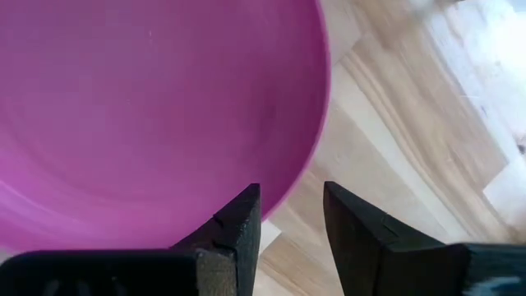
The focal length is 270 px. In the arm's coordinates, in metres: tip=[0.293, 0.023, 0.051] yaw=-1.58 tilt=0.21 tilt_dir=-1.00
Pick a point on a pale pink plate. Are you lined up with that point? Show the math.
Pale pink plate: pixel (163, 91)
Going straight down, the gripper lands at: (269, 157)
Gap right in the picture ≈ -0.060 m
Gap up in the picture ≈ 0.039 m
Picture right, in the arm's axes = (cos(yaw), sin(yaw)) = (cos(-1.58), sin(-1.58)) = (-0.009, -1.000)
Picture up, in the arm's axes = (-sin(yaw), cos(yaw)) = (1.000, -0.009)
Move = gap right × picture right + gap up × picture up = -0.060 × (-0.009, -1.000) + 0.039 × (1.000, -0.009) = (0.040, 0.060) m
Target = tip + move = (0.293, 0.023) + (0.040, 0.060) = (0.333, 0.083) m
Distance to move = √(0.040² + 0.060²) = 0.072 m
Lined up (within 0.02 m)? 0.072 ≥ 0.02, so no
